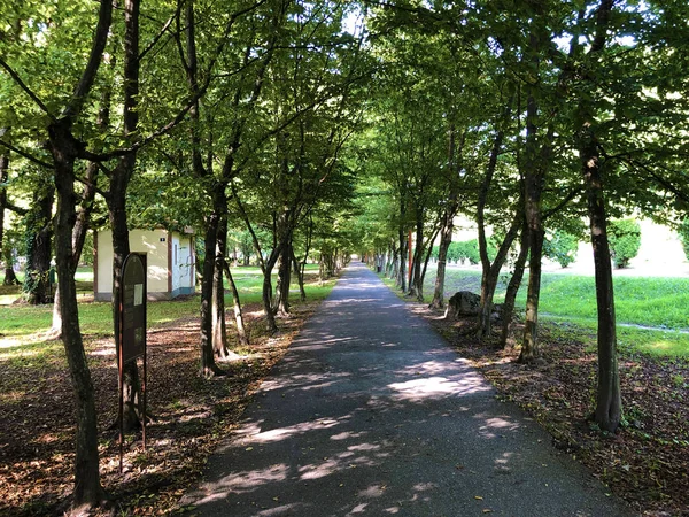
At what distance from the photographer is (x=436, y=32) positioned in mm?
4547

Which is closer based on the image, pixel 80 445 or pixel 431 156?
pixel 80 445

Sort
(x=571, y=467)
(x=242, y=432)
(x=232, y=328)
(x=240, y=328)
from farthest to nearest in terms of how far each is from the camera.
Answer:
(x=232, y=328) → (x=240, y=328) → (x=242, y=432) → (x=571, y=467)

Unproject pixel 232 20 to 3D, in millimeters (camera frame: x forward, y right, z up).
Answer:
(6180, -1516, 3226)

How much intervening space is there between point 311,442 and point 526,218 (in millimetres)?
5985

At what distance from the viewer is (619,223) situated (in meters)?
17.4

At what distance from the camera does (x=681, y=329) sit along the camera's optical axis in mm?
12453

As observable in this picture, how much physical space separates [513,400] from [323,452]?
3054mm

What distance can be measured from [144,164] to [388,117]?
10.3m

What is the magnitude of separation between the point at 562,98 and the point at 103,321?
1519 cm

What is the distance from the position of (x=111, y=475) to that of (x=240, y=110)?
194 inches

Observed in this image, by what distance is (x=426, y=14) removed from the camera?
408cm

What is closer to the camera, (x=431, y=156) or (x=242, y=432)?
(x=242, y=432)

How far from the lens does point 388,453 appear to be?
4.54m

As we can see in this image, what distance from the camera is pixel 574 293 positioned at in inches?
803

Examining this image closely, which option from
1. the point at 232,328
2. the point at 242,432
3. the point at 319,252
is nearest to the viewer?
the point at 242,432

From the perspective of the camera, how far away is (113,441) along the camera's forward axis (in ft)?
16.1

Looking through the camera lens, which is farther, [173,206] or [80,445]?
[173,206]

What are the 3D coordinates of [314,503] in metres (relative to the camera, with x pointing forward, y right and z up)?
(3.58, -0.24, -1.92)

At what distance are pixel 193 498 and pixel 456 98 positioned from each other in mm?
6520

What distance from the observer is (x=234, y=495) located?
374 cm

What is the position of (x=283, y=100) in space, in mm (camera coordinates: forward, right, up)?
(9039, -1217, 3127)

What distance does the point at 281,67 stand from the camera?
26.7 ft
